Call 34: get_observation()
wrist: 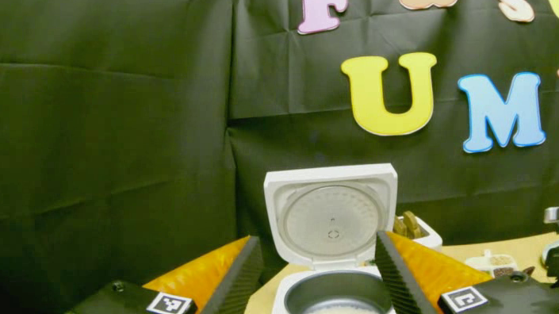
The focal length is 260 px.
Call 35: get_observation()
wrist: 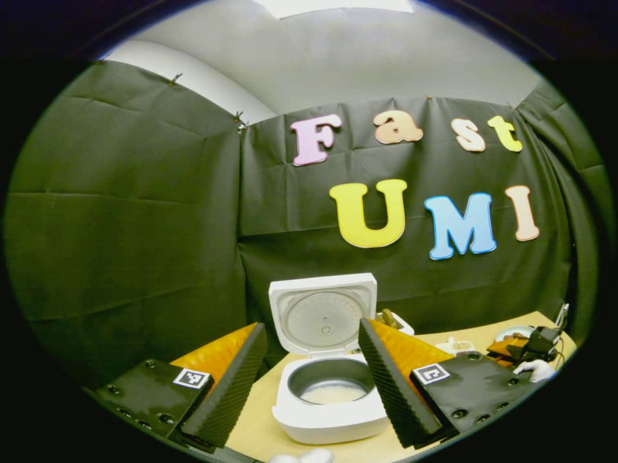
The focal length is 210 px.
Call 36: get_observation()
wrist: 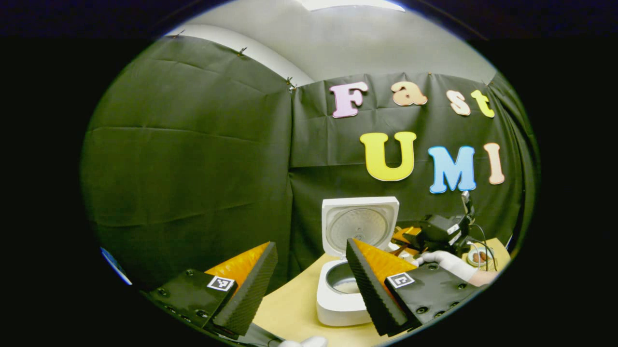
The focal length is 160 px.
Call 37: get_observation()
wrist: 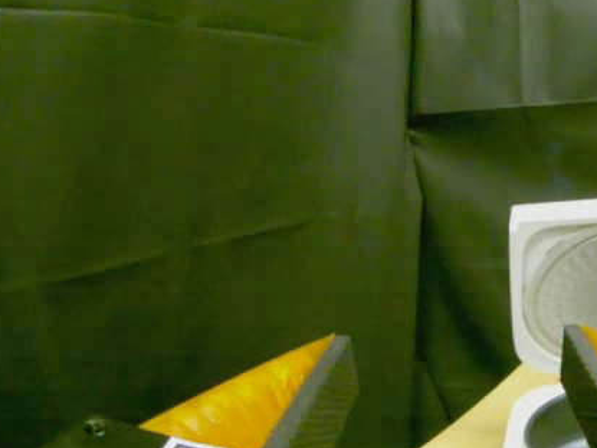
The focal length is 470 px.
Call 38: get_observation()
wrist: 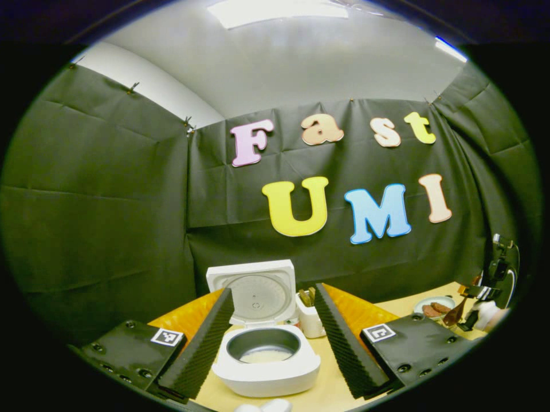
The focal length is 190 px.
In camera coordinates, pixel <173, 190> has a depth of 40.6 in.
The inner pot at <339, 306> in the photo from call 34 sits 19.6 in from the camera.
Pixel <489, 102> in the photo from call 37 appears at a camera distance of 37.2 in.
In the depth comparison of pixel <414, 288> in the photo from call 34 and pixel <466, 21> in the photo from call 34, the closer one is pixel <414, 288> in the photo from call 34.
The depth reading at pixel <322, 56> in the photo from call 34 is 37.0 in.
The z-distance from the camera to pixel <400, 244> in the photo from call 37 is 44.2 in.
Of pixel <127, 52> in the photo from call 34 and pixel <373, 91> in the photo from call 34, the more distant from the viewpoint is pixel <373, 91> in the photo from call 34.
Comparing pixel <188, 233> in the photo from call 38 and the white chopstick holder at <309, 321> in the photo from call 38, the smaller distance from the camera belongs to the white chopstick holder at <309, 321> in the photo from call 38.
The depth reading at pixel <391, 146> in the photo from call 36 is 33.7 in.
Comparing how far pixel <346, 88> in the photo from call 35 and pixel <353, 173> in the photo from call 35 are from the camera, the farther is pixel <346, 88> in the photo from call 35.
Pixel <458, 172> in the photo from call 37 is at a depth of 40.7 in.
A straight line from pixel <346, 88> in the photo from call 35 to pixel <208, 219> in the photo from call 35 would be 100.8 in long.
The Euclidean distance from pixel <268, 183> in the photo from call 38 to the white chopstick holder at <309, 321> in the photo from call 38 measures 32.4 in.
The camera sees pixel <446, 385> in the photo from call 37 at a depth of 46.6 in.
